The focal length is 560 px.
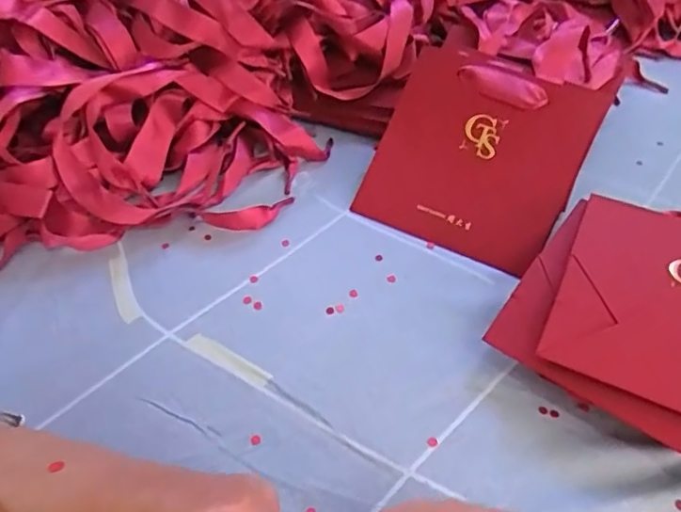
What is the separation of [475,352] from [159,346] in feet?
0.64

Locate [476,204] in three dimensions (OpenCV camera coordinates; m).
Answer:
(0.099, -0.037, 0.410)

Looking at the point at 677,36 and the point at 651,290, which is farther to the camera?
the point at 677,36

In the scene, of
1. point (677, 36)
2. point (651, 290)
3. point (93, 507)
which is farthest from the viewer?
point (677, 36)

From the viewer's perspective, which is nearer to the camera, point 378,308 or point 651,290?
point 651,290

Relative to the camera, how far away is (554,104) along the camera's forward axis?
0.41 meters

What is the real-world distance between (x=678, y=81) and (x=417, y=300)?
16.59 inches

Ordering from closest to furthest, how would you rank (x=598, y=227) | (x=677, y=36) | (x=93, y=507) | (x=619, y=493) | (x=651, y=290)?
(x=93, y=507), (x=619, y=493), (x=651, y=290), (x=598, y=227), (x=677, y=36)

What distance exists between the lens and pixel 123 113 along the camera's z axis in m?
0.41

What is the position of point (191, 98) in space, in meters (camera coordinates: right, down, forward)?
(-0.114, -0.120, 0.431)

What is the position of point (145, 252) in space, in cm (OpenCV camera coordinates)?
(-13.7, -0.2, 39.4)

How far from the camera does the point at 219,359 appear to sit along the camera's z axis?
0.34 meters

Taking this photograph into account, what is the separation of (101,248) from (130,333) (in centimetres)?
8.0

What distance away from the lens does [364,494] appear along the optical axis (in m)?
0.29

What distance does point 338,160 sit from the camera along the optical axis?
1.555 ft

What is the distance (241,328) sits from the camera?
0.36 m

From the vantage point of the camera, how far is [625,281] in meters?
0.33

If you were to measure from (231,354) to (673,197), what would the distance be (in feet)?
1.23

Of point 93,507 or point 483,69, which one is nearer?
point 93,507

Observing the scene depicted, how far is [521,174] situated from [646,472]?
0.21 meters

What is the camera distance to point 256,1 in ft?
1.44

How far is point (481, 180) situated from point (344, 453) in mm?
219

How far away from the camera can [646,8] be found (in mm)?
622
